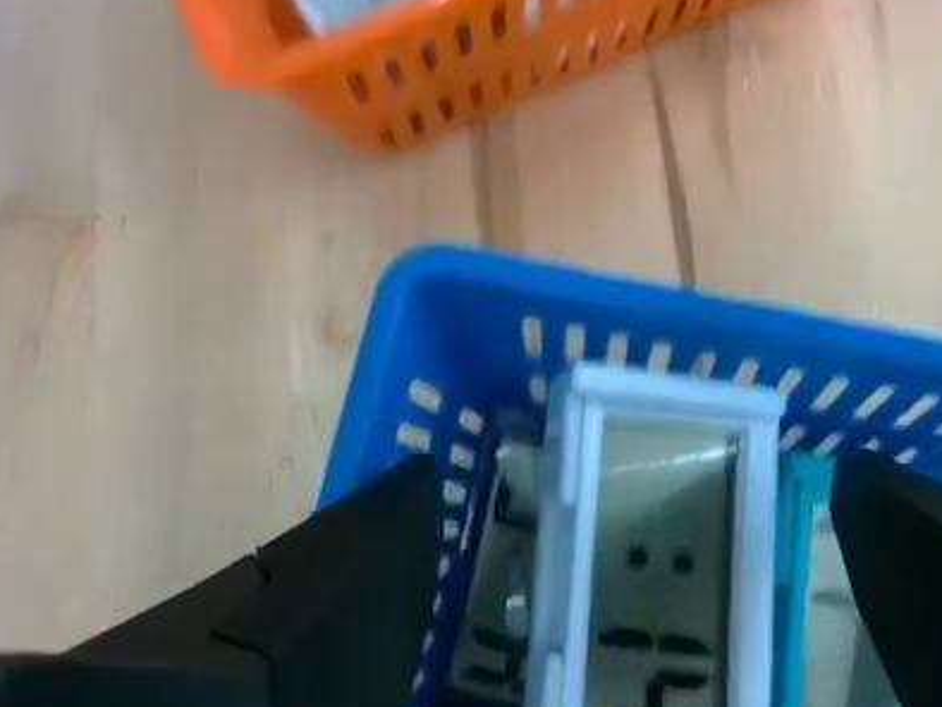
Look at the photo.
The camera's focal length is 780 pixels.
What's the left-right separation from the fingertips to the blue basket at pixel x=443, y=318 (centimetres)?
Roughly 3.3 centimetres left for the blue basket at pixel x=443, y=318.
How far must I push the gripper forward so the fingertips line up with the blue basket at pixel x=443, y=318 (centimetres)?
Close to 2.5 centimetres.
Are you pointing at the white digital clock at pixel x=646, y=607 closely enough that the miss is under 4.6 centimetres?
Yes
